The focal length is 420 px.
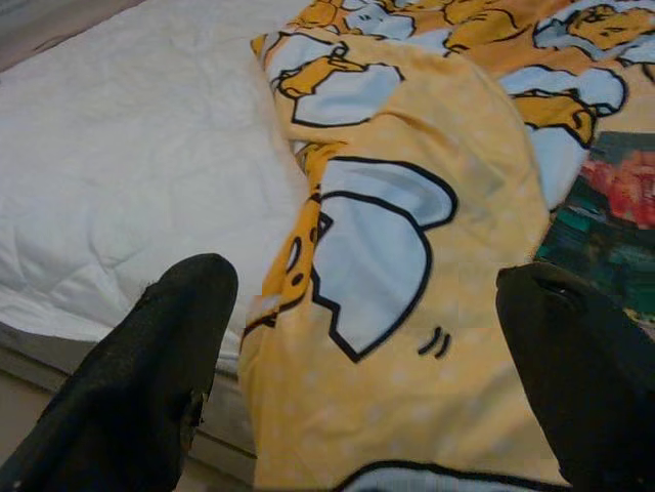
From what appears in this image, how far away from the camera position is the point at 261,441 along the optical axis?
314mm

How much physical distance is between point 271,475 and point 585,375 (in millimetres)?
289

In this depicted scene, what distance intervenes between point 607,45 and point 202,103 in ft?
1.82

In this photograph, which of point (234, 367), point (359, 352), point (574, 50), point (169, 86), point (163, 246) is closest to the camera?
point (359, 352)

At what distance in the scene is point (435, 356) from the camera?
26.7 cm

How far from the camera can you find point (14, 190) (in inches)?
22.40

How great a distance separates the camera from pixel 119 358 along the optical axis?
2.42 inches

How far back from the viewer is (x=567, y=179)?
1.174 ft

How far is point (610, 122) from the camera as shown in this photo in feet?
1.29

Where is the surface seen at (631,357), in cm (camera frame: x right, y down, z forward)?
(4.5, 1.7, 6.2)

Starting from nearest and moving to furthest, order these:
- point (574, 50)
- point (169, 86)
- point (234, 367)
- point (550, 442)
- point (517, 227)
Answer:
1. point (550, 442)
2. point (517, 227)
3. point (234, 367)
4. point (574, 50)
5. point (169, 86)

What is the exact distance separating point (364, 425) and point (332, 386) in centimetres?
3.2

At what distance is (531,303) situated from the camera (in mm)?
85

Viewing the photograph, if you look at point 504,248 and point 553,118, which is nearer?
point 504,248

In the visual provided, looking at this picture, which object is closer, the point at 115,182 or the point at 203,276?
the point at 203,276

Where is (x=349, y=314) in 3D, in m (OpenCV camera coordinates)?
(0.012, 0.046, 0.285)

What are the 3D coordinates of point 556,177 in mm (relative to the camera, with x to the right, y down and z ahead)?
(197, -60, 362)

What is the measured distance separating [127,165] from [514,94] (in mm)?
485

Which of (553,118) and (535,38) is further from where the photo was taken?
(535,38)

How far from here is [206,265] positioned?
9.0 centimetres

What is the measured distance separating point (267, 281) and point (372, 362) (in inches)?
4.59

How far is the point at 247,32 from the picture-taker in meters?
0.84

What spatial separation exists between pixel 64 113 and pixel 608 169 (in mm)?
812
